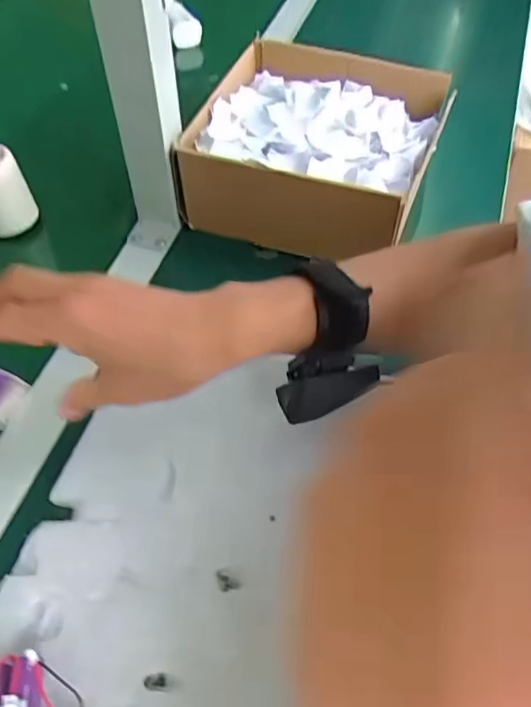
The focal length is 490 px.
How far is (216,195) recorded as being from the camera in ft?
1.634

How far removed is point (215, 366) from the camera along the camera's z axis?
29.6 centimetres

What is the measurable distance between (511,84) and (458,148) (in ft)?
0.282

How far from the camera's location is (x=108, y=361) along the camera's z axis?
11.05 inches

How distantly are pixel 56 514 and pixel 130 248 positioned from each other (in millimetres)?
276

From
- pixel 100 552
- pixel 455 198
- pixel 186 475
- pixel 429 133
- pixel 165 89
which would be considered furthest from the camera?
pixel 455 198

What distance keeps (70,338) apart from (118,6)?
25.8 centimetres

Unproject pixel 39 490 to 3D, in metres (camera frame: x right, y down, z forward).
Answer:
(-0.159, 0.100, 0.329)

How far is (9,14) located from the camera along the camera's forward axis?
0.830 m

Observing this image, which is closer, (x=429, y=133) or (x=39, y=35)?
(x=429, y=133)

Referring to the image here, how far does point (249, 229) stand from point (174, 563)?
0.321 metres

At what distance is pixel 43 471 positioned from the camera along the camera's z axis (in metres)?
0.335

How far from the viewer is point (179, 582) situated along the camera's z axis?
0.946 feet

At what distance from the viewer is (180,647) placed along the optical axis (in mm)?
260

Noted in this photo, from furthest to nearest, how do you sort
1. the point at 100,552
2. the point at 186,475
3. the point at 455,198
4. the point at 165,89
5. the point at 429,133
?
1. the point at 455,198
2. the point at 429,133
3. the point at 165,89
4. the point at 186,475
5. the point at 100,552

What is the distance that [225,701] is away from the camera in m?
0.236

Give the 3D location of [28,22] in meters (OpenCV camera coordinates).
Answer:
(-0.324, -0.410, 0.843)

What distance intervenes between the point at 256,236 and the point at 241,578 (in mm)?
325

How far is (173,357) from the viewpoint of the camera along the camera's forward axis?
0.289 meters

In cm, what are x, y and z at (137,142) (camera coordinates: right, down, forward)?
(-10.9, -15.8, 49.1)

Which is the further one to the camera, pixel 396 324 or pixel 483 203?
pixel 483 203

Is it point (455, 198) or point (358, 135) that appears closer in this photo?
point (358, 135)

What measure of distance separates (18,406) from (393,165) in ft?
1.217
